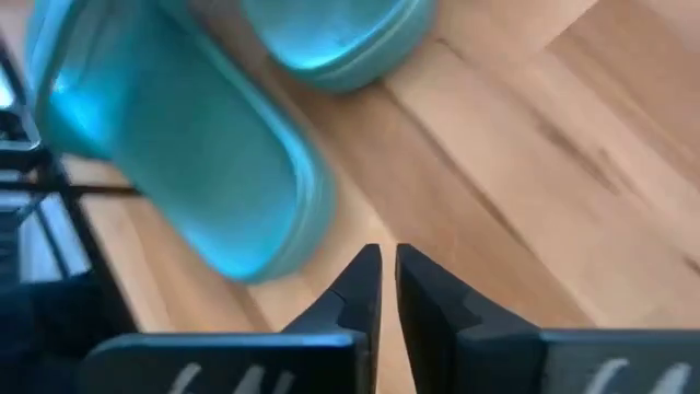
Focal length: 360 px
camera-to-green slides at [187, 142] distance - 8.1 inches
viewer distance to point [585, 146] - 5.3 inches
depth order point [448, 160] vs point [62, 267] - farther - Point [62, 267]
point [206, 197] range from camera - 7.9 inches
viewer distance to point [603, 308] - 5.2 inches
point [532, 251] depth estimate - 5.6 inches
